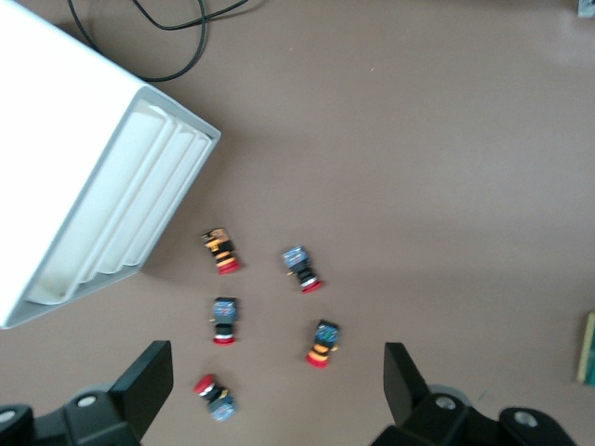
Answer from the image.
- What is the distance between the camera and the surface at x=355, y=278?
- From the viewpoint of this photo, the surface at x=355, y=278 is 62.7 cm away.
- Give the depth of the surface at x=383, y=150 relative to the camera.
- The camera is separated from the surface at x=383, y=150 by 60.7 cm.
- How far is the surface at x=242, y=277 away from the surface at x=210, y=373?
- The distance of the surface at x=242, y=277 from the surface at x=210, y=373 is about 18.7 cm.
- Need depth of the surface at x=132, y=310 from the camera.
- The depth of the surface at x=132, y=310 is 64.5 cm.
- What is the Euclidean distance between the surface at x=355, y=278 and the surface at x=132, y=310?
- The distance from the surface at x=355, y=278 to the surface at x=132, y=310 is 40.3 cm.
- What's the as-the-crow-flies distance from the surface at x=306, y=126 to the surface at x=376, y=281?
- The surface at x=306, y=126 and the surface at x=376, y=281 are 29.1 cm apart.
- What distance separates the surface at x=242, y=277 from the camera?
- From where the picture was taken, the surface at x=242, y=277 is about 63.3 cm away.
